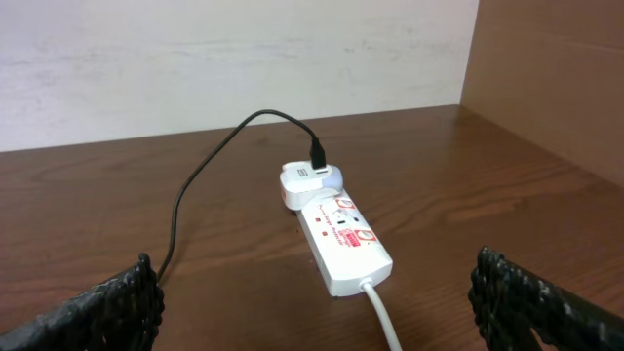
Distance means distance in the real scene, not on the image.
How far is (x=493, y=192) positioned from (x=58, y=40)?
25.95 inches

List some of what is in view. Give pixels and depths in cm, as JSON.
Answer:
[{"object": "white adapter", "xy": [304, 182], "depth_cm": 34.2}, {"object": "socket", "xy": [343, 242], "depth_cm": 30.5}]

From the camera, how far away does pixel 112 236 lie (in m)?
0.349

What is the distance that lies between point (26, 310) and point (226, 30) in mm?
443

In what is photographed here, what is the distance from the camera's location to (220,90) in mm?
561

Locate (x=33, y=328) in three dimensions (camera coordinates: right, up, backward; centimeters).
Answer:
(-5.3, -3.0, -6.0)

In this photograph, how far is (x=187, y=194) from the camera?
416 millimetres

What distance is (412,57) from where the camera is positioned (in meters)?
0.623

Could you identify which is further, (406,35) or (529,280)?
(406,35)

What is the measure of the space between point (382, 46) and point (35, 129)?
0.618 meters

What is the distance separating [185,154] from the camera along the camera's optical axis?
51.1 cm

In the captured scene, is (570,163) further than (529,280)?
Yes

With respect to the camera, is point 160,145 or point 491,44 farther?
point 491,44

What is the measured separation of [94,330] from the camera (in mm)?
70

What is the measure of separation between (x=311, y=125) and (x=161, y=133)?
0.275m

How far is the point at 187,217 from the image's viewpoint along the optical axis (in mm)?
377

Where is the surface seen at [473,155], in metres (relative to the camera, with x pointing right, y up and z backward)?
(0.265, 0.030, -0.508)

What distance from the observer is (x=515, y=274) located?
76mm
